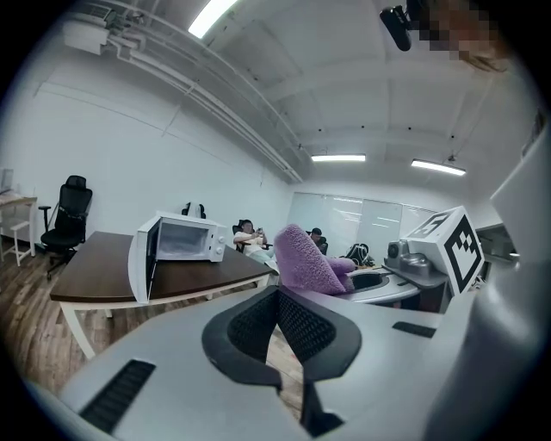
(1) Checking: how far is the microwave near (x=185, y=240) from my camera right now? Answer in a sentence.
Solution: The microwave near (x=185, y=240) is at a depth of 883 millimeters.
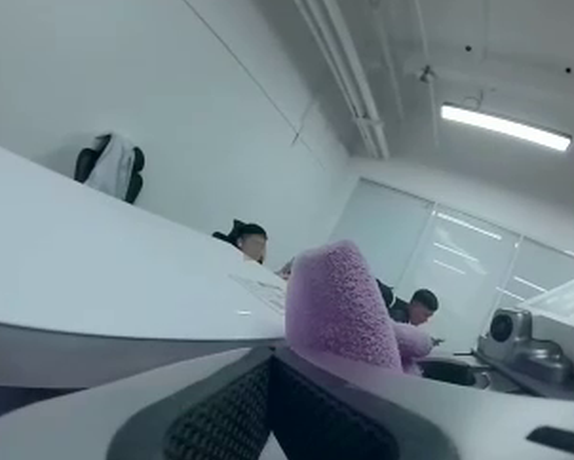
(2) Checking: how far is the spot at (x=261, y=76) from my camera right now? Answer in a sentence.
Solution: The spot at (x=261, y=76) is at a depth of 2260 millimeters.
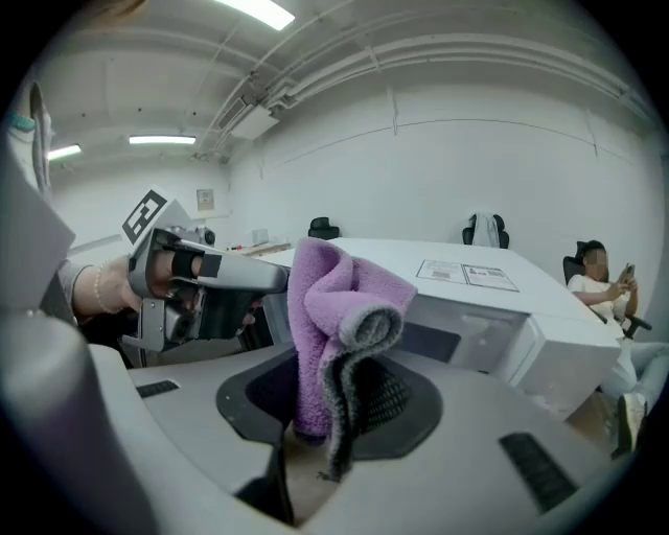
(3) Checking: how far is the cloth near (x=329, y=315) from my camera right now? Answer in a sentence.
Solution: The cloth near (x=329, y=315) is at a depth of 80 millimeters.
